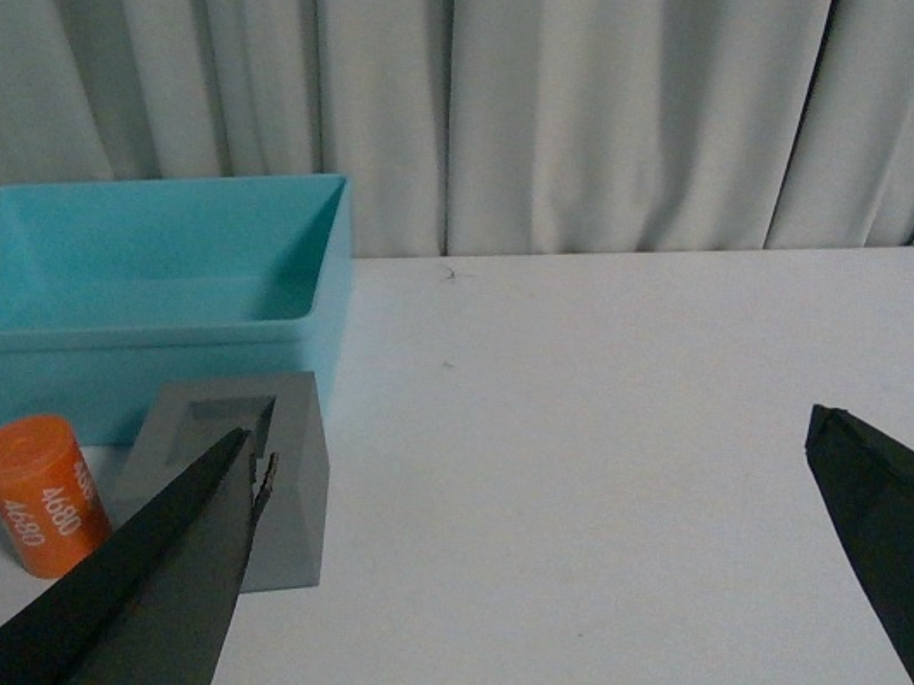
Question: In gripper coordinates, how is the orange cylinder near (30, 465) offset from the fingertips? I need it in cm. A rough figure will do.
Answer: Measured from the fingertips in the end effector's frame, the orange cylinder near (30, 465) lies 22 cm left, 18 cm down and 17 cm forward.

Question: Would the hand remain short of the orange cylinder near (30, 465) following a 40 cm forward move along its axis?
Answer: No

